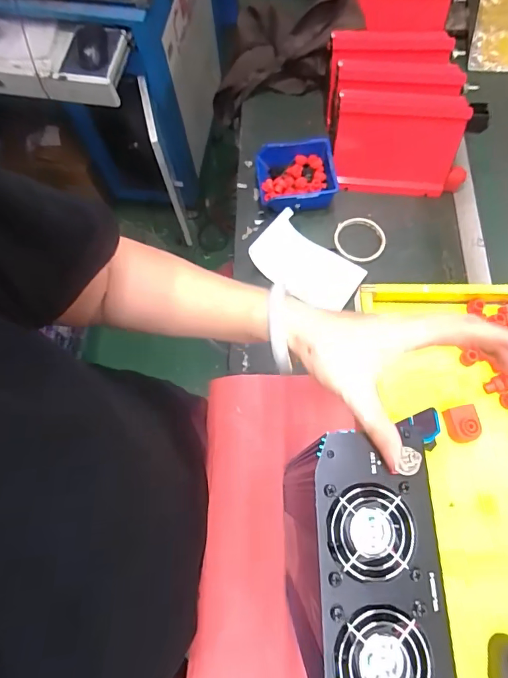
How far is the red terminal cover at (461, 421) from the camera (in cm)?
51.3
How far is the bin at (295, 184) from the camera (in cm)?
76.4
